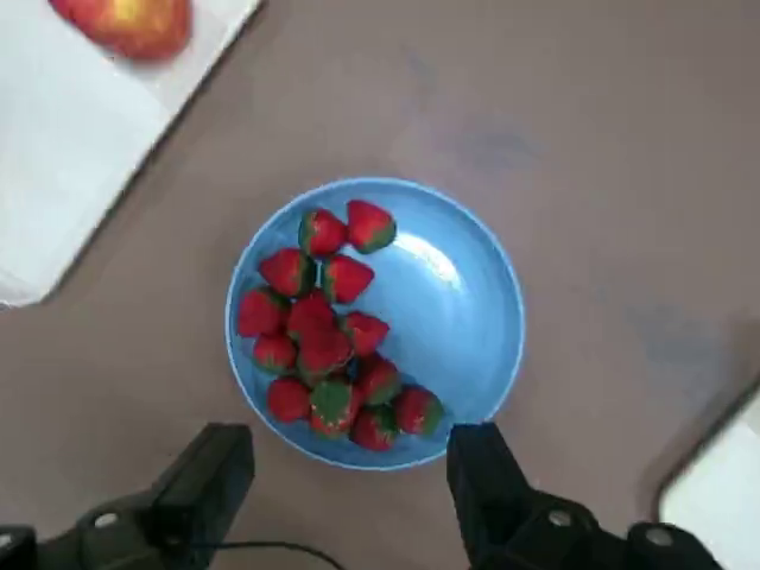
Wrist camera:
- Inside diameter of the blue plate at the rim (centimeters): 19.0 centimeters
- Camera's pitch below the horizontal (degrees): 82°
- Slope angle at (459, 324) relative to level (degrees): 2°
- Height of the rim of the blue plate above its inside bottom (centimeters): 2.2 centimeters
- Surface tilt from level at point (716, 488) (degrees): 0°
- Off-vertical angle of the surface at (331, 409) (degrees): 58°
